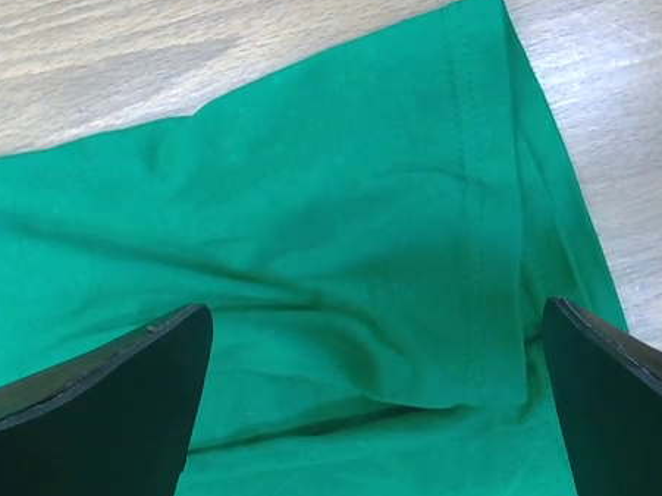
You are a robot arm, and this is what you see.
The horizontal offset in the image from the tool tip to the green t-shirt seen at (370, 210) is 0.3 centimetres to the left.
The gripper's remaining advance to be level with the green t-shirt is 6.4 centimetres.
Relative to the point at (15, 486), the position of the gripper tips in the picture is higher.
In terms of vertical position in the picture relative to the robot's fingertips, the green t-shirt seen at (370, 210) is further up.
